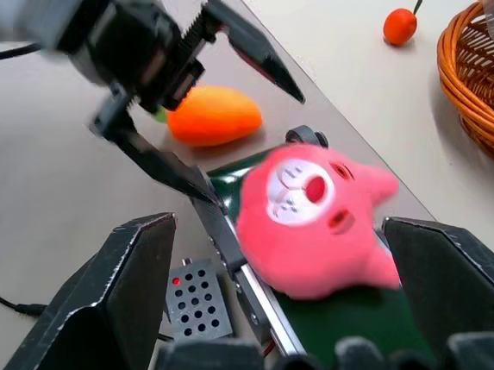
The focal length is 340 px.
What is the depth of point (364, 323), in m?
0.203
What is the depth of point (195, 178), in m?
0.245
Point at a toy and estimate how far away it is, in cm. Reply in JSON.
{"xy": [309, 200], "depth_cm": 21.0}
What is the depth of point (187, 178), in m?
0.234
